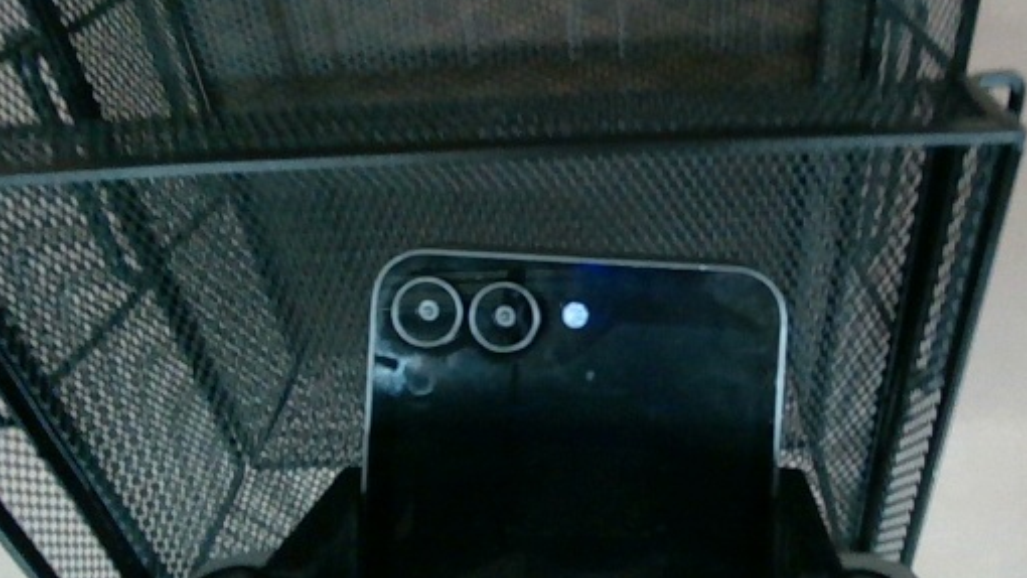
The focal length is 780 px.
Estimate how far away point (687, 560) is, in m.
0.142
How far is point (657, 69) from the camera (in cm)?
30.1
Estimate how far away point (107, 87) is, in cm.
24.6
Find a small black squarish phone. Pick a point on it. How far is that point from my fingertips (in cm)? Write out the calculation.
Where the fingertips would meet: pixel (577, 498), depth ≈ 16.4 cm
Small black squarish phone: pixel (572, 417), depth ≈ 14.3 cm
Ahead = object depth - fingertip depth = 14.3 - 16.4 = -2.1 cm
Right of the fingertips ≈ 0.0 cm
Down from the fingertips ≈ -2.2 cm
Distance = √(ahead² + right² + down²) = √((-2.1)² + 0.0² + (-2.2)²) = 3.0 cm
